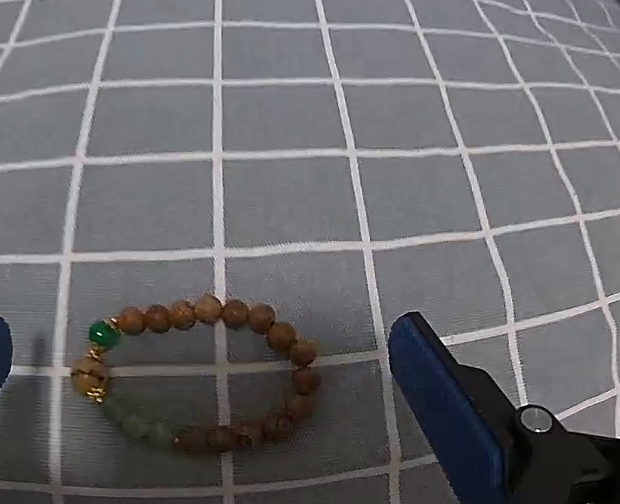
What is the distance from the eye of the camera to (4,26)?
0.169 meters

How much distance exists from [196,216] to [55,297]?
0.175 ft

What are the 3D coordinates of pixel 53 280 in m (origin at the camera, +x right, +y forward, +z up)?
(-0.079, 0.131, -0.011)

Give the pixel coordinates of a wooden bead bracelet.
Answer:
(201, 383)

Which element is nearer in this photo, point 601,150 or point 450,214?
point 450,214

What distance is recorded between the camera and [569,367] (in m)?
0.154

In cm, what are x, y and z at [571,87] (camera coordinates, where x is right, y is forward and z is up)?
(14.6, 21.4, 8.0)

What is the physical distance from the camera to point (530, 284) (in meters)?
0.163

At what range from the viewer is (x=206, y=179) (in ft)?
0.514

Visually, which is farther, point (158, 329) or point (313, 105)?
point (313, 105)

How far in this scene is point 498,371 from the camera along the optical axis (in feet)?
0.490

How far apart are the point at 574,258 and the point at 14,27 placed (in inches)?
10.57

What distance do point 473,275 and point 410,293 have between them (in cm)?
2.6

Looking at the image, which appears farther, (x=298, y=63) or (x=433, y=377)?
(x=298, y=63)

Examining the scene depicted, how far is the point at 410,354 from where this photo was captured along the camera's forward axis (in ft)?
0.364

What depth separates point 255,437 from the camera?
12.6cm

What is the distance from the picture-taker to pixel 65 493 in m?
0.109

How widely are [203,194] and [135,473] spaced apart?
0.304 ft
